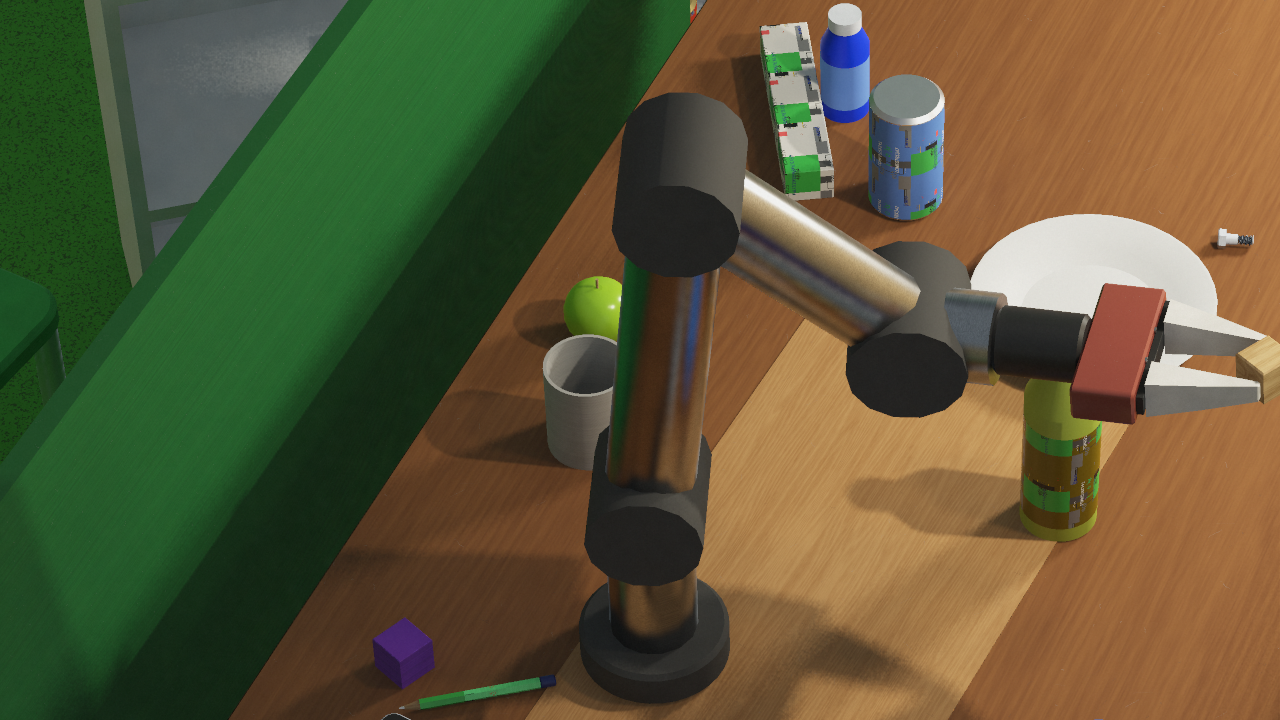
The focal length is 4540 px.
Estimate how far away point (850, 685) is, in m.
3.646
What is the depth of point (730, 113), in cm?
332.1
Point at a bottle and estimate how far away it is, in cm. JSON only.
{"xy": [845, 65], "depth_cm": 407.3}
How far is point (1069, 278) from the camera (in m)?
3.963
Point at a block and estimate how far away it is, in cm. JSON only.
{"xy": [403, 653], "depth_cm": 364.2}
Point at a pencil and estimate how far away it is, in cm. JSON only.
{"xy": [482, 693], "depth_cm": 364.2}
